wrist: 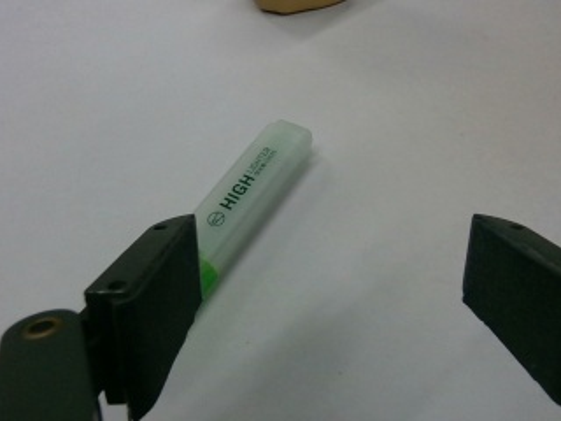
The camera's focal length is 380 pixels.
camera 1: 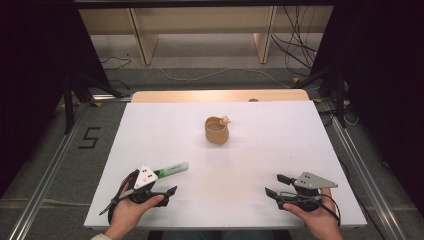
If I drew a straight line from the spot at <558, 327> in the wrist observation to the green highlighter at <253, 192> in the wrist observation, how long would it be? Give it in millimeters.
roughly 126 mm

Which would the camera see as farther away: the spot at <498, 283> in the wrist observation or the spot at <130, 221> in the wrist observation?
the spot at <130, 221> in the wrist observation

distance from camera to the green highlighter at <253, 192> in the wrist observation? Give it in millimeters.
roughly 172 mm

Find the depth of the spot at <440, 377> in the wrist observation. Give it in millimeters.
roughly 132 mm

